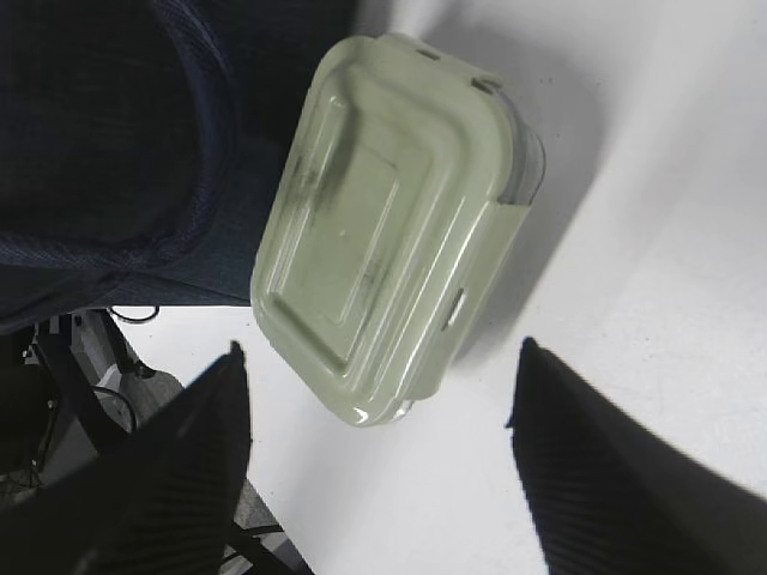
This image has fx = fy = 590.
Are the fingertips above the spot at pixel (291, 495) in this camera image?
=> yes
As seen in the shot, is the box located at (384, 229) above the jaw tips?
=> yes
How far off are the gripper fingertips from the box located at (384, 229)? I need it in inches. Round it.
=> 4 in
